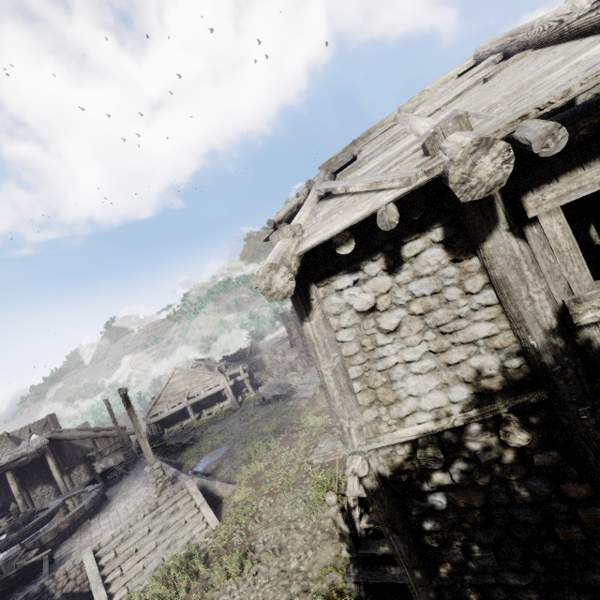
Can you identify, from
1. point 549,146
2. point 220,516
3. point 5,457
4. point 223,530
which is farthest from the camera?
point 5,457

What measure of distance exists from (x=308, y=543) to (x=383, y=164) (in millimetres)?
9802

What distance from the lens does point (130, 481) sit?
54.5 feet

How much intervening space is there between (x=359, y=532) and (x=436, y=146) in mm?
8137

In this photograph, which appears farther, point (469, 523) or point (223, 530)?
point (223, 530)

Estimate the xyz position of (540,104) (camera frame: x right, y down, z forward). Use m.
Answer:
(2.24, -1.82, 2.79)

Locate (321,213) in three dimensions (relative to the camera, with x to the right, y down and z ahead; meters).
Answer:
(0.36, -1.46, 5.06)

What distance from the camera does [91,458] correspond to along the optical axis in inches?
1027

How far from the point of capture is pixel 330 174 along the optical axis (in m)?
8.59

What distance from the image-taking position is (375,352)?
167 inches

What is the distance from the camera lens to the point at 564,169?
10.9 ft

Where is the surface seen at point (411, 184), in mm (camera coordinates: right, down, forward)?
(1223, -1275, 3303)

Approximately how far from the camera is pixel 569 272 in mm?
3369

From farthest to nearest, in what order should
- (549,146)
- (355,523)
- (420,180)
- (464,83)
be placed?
(355,523)
(464,83)
(420,180)
(549,146)

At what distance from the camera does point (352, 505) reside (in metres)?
7.58

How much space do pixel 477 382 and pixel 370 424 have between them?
60.3 inches

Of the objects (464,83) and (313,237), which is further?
(464,83)

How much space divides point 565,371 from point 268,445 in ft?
53.5

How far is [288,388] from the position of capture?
26672 millimetres

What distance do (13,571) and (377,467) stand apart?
14012mm

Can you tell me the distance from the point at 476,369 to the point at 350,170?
5.06 m

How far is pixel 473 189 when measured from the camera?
297 cm

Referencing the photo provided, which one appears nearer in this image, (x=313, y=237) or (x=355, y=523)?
(x=313, y=237)
